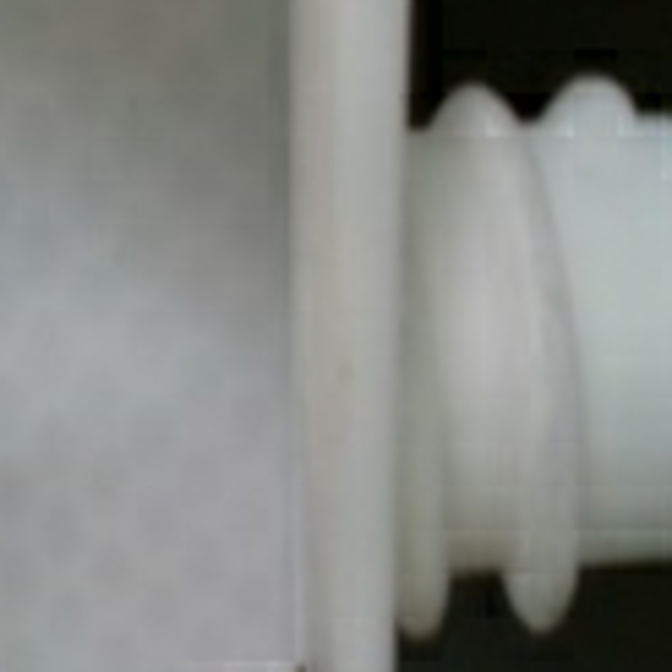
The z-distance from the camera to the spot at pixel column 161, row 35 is 0.089m.
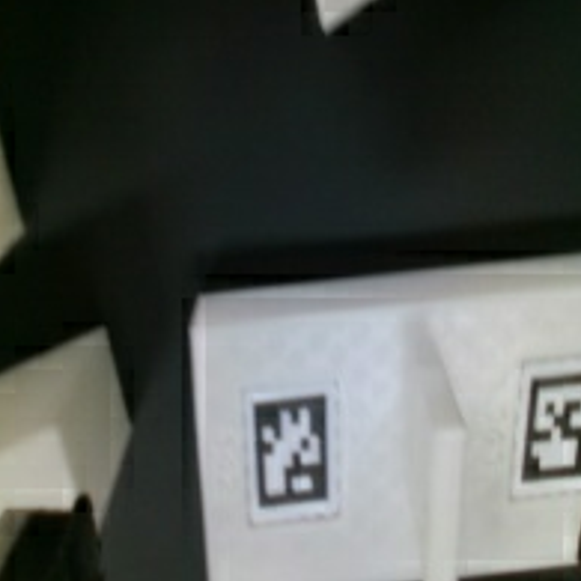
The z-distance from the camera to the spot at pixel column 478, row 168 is 0.126m.
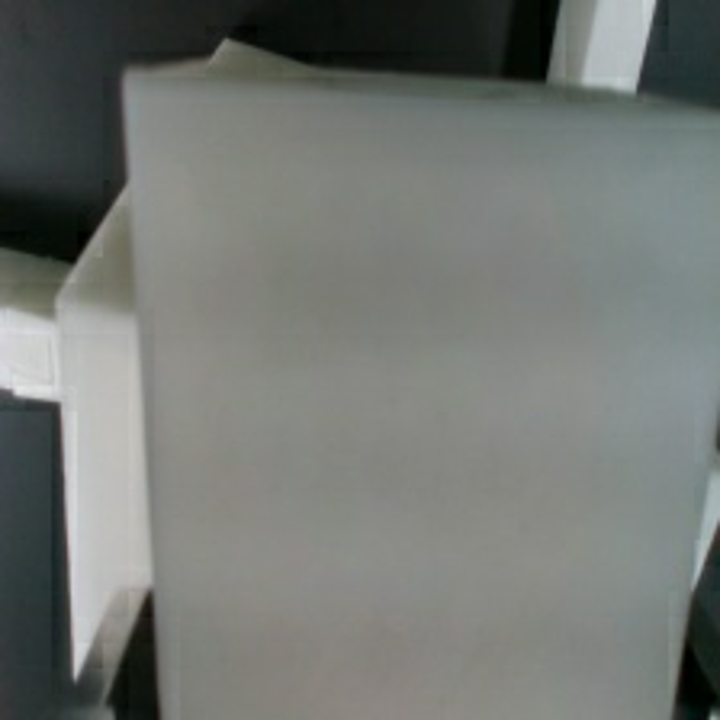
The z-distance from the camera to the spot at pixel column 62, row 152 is 0.205m.
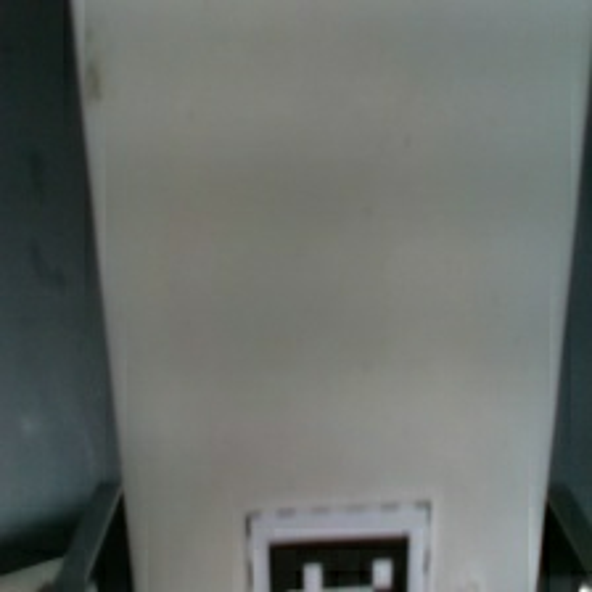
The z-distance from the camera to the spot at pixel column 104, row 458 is 0.240m.
